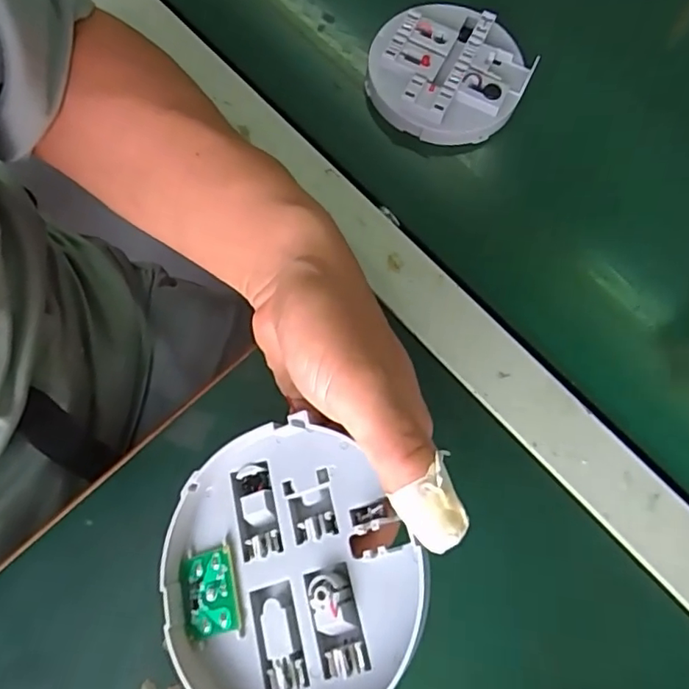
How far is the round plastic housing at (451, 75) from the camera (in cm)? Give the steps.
Edges: (367, 60), (539, 60)
Actual size ≈ 11.5 cm
Apparent size = 539 - 367 = 172 px
Focal length ≈ 560 px
Depth = focal length · actual size / apparent size = 560 · 11.5 / 172 = 37.4 cm
